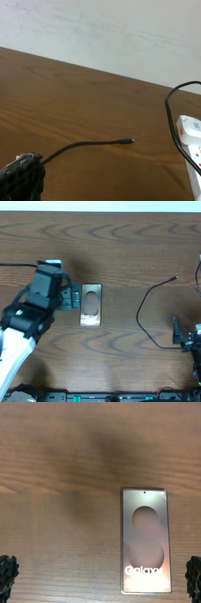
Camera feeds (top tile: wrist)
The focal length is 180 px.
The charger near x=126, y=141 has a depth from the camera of 34.2 cm.
